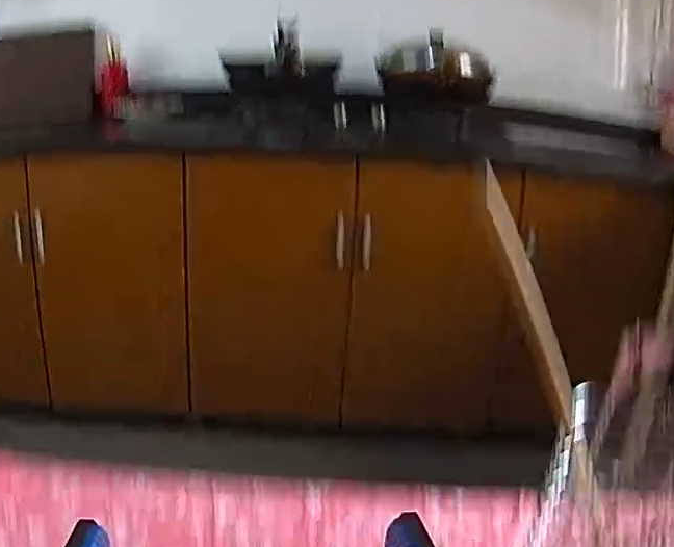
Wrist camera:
[request] Which of these is closer to the viewer: the grey floor at column 43, row 432 or the spot at column 537, row 40?
[reply] The grey floor at column 43, row 432.
[request] Can you tell how far the spot at column 333, row 287 is from the camera, in m?
[reply] 1.47 meters.
[request] Could you estimate how far the spot at column 400, row 438 is from the camera, in m?
[reply] 1.63 meters.
[request] Given the spot at column 325, row 245 and the spot at column 204, row 116, return the one farther from the camera.
[reply] The spot at column 204, row 116.
[request] Estimate the camera's range to the spot at column 514, row 454. Give it in m.
[reply] 1.59 meters.
[request] What distance is the spot at column 295, row 83 from the camera at, in m?
[reply] 1.52 meters.
